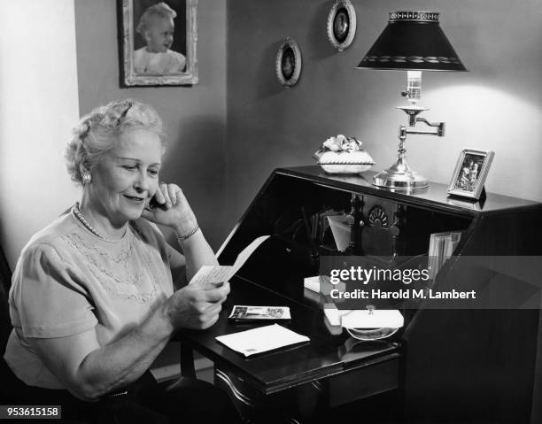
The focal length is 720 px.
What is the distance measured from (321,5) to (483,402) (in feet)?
5.78

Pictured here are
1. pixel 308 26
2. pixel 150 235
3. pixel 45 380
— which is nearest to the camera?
pixel 45 380

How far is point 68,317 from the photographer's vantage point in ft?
6.07

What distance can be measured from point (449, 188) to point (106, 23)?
1885 mm

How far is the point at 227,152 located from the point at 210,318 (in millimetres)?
1898

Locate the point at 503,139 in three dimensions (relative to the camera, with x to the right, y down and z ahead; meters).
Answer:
(0.77, -0.24, 2.37)

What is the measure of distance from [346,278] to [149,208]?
718 millimetres

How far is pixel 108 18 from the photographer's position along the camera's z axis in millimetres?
3344

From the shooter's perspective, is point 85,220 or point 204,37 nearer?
point 85,220

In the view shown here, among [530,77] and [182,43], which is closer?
[530,77]

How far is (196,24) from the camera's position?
362cm

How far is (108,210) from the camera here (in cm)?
208

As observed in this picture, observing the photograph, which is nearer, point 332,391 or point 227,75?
point 332,391

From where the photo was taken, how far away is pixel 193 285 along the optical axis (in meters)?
2.02

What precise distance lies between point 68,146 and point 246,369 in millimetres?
850

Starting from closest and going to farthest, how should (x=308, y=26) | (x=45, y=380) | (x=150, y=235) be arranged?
1. (x=45, y=380)
2. (x=150, y=235)
3. (x=308, y=26)

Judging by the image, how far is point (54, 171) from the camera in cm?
338

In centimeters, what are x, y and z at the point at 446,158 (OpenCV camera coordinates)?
(63, -19, 258)

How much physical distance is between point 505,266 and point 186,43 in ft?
6.93

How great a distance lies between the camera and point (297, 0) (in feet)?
10.5

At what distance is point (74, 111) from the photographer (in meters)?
3.32

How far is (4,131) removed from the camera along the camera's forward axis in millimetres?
3426

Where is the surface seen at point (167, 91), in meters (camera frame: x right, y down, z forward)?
(-0.52, -0.61, 3.62)
